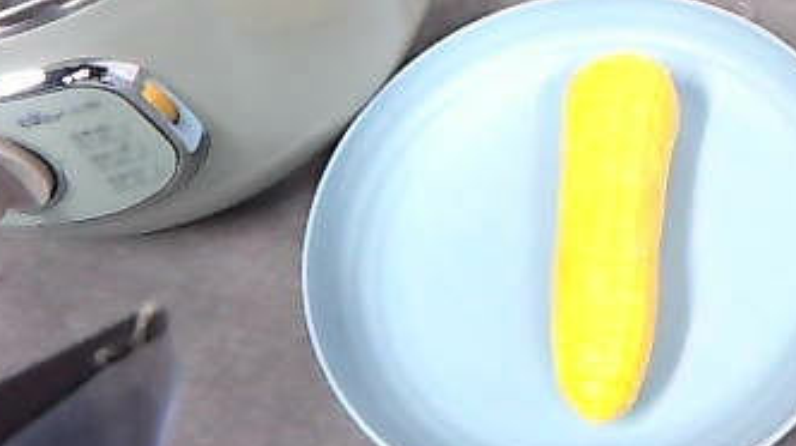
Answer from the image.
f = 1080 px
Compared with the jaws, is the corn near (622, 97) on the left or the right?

right

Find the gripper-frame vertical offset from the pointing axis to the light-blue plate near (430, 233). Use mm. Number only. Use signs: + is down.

110

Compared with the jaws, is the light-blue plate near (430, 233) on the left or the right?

left

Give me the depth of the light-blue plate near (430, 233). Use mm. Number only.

403

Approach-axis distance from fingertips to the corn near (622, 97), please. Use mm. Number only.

239

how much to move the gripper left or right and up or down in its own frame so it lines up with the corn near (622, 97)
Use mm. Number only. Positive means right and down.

(23, 53)

